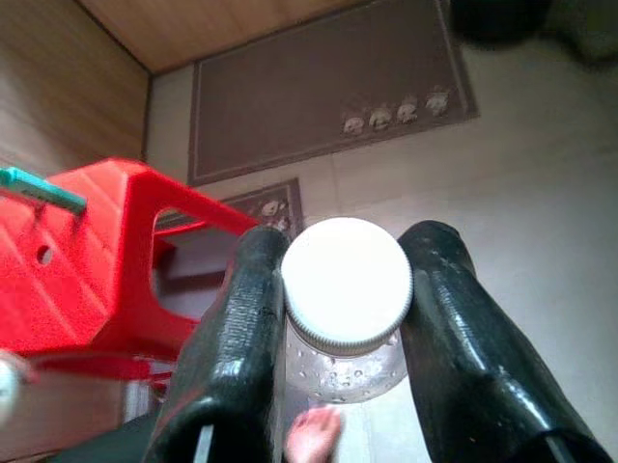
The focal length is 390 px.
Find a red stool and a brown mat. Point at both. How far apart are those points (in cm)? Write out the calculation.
Red stool: at (87, 250), depth ≈ 52.2 cm
Brown mat: at (328, 105), depth ≈ 99.1 cm
Gap across the image ≈ 48.8 cm
Depth gap = 99.1 − 52.2 = 46.9 cm
Total distance = √(gap across the image² + depth gap²) = √(48.8² + 46.9²) = 67.7 cm
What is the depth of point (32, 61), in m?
0.907
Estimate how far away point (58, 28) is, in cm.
97.9
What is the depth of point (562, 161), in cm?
84.2
